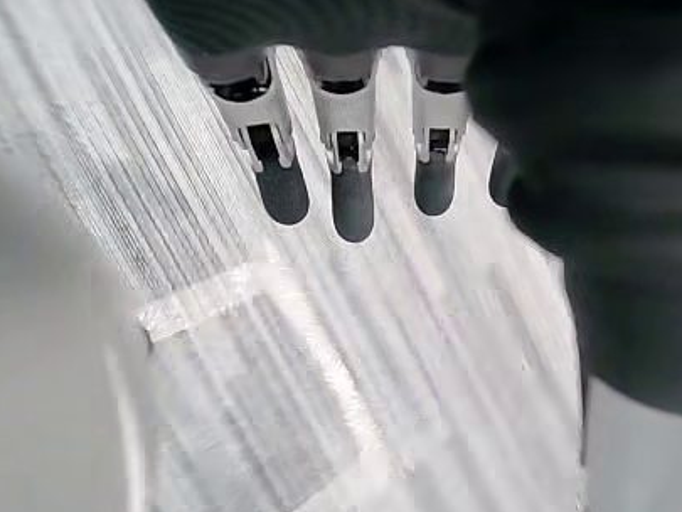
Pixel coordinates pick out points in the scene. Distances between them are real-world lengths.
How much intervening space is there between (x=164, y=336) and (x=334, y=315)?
0.177 m

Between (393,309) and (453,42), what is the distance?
1.744 ft

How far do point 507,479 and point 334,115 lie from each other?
1.965 ft

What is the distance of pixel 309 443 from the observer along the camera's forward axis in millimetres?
518

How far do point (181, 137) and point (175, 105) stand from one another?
0.033m

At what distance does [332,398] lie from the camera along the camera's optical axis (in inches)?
21.27

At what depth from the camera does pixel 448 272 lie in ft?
2.117

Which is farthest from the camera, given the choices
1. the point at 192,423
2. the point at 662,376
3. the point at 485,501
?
the point at 485,501

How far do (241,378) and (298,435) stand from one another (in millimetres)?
84

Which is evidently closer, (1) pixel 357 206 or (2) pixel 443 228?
(1) pixel 357 206

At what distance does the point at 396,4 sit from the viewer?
0.237ft

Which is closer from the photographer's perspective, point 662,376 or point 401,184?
point 662,376

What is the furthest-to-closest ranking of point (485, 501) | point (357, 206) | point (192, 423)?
point (485, 501)
point (192, 423)
point (357, 206)

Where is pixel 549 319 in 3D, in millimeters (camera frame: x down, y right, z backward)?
(89, 298, -700)

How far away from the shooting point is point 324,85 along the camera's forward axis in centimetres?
13.0

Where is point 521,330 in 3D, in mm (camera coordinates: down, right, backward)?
(101, 246, -671)

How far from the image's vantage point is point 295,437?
1.688 ft

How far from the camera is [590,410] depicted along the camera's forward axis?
6.8cm

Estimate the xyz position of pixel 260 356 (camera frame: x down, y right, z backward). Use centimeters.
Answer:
(10.3, -8.2, -52.1)

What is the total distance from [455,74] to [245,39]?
0.051 metres

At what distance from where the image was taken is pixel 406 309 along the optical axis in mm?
606

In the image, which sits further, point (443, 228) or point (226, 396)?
point (443, 228)

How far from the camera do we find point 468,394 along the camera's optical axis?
24.11 inches
